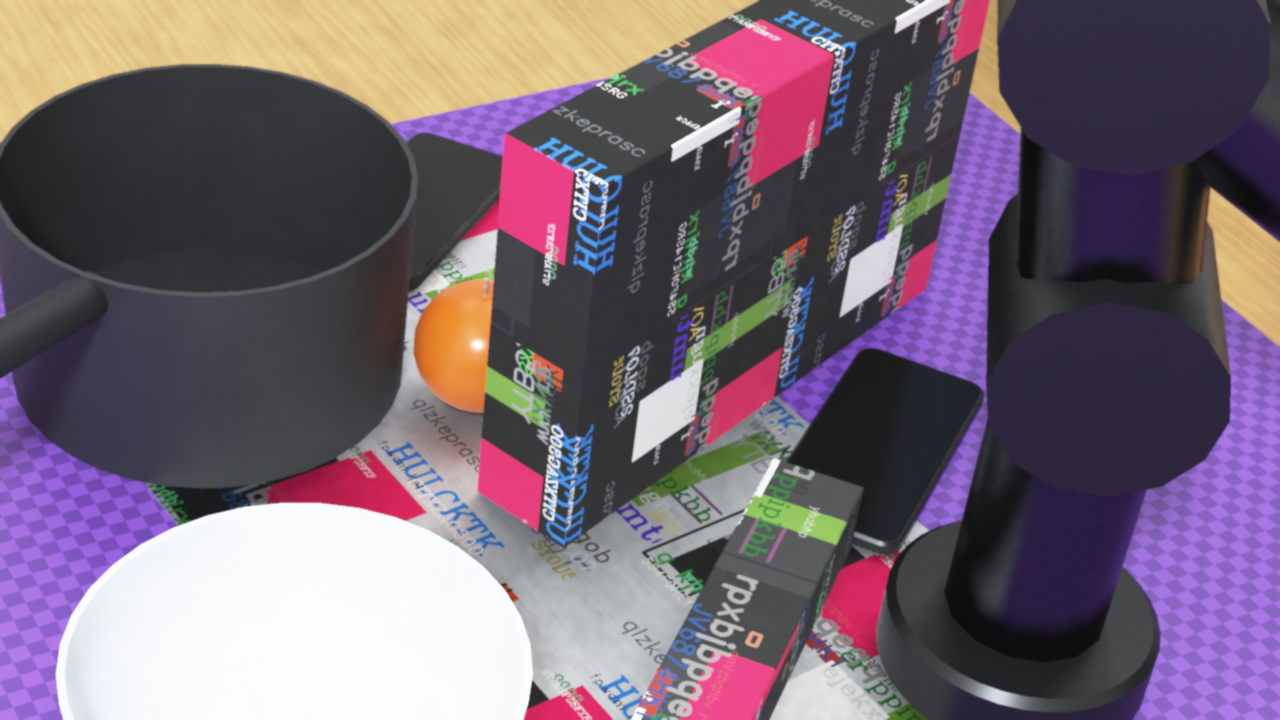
1. If I'm looking through this camera, how far away is the box @ x=710, y=239?
103.6 centimeters.
2. If I'm looking through this camera, how far away is the pot @ x=204, y=223?
120.9 centimeters.
3. If I'm looking through this camera, how far away is the phone @ x=889, y=439?
114.2 centimeters.
4. If I'm looking through this camera, how far away is the spot at x=1082, y=27?
78.6 centimeters.
5. If I'm looking through this camera, how far away is the spot at x=54, y=426?
107.9 centimeters.
6. If I'm looking through this camera, how far away is the spot at x=111, y=606?
91.4 centimeters.
7. depth from camera for the spot at x=982, y=131
140.8 centimeters.
8. From this vantage point, how far off is the spot at x=658, y=339?
104.2 centimeters.
